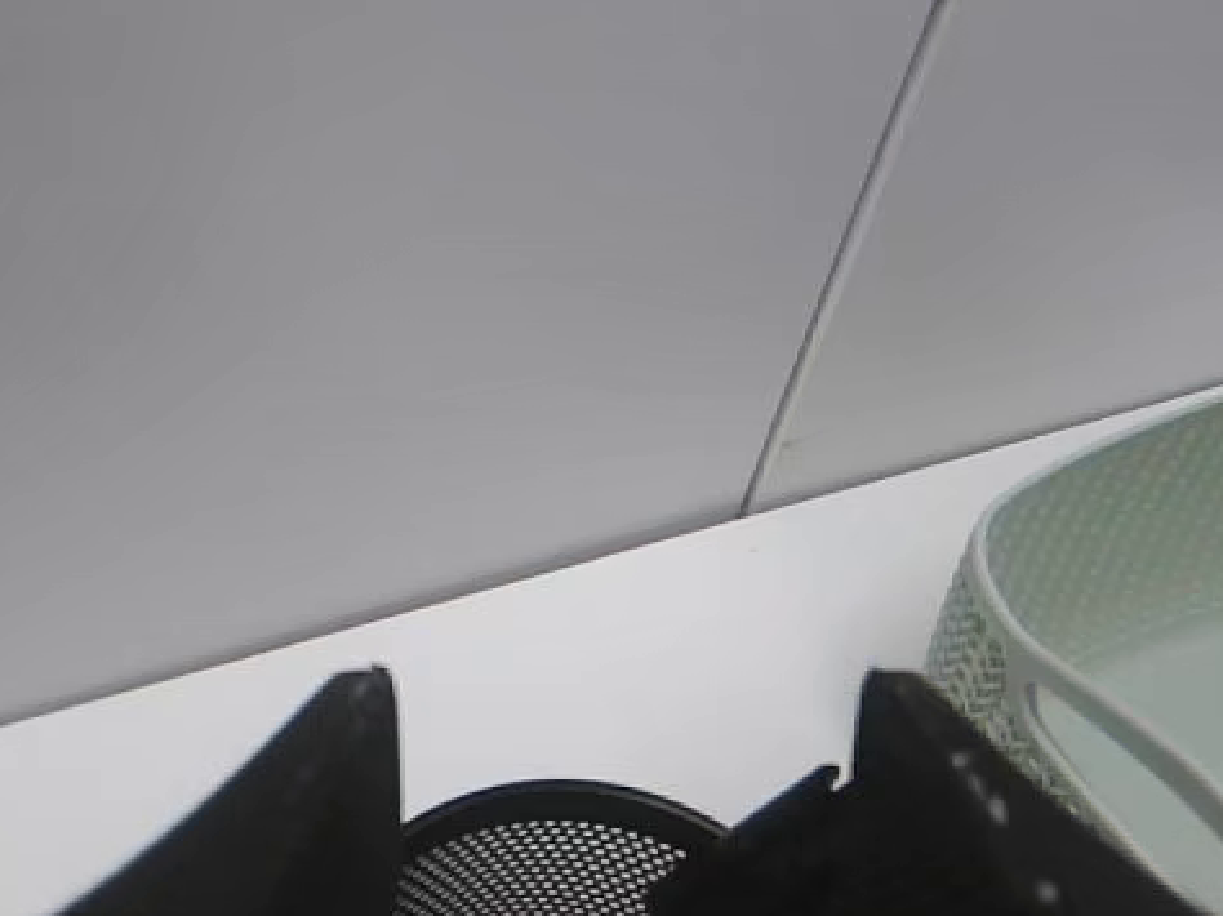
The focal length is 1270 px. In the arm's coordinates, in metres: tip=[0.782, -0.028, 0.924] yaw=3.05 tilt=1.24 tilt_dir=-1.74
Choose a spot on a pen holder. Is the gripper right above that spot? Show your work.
Pen holder: pixel (548, 886)
Where the gripper would land: below the picture
Offset right in the picture ≈ 0.006 m
Offset up in the picture ≈ 0.035 m
Picture right, in the arm's axes = (cos(yaw), sin(yaw)) = (cos(3.05), sin(3.05)) = (-0.996, 0.091)
Picture up, in the arm's axes = (-sin(yaw), cos(yaw)) = (-0.091, -0.996)
Move = offset right · picture right + offset up · picture up = 0.006 · (-0.996, 0.091) + 0.035 · (-0.091, -0.996) = (-0.009, -0.034) m
Target = tip + move = (0.782, -0.028) + (-0.009, -0.034) = (0.773, -0.062) m
Distance to move = √((-0.009)² + (-0.034)²) = 0.035 m
Lined up (within 0.02 m)? 0.035 ≥ 0.02, so no
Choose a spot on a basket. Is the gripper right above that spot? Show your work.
Basket: pixel (1216, 599)
Where the gripper would land: below the picture
Offset right in the picture ≈ 0.226 m
Offset up in the picture ≈ 0.200 m
Picture right, in the arm's axes = (cos(yaw), sin(yaw)) = (cos(3.05), sin(3.05)) = (-0.996, 0.091)
Picture up, in the arm's axes = (-sin(yaw), cos(yaw)) = (-0.091, -0.996)
Move = offset right · picture right + offset up · picture up = 0.226 · (-0.996, 0.091) + 0.200 · (-0.091, -0.996) = (-0.243, -0.179) m
Target = tip + move = (0.782, -0.028) + (-0.243, -0.179) = (0.539, -0.207) m
Distance to move = √((-0.243)² + (-0.179)²) = 0.302 m
Lined up (within 0.02 m)? 0.302 ≥ 0.02, so no
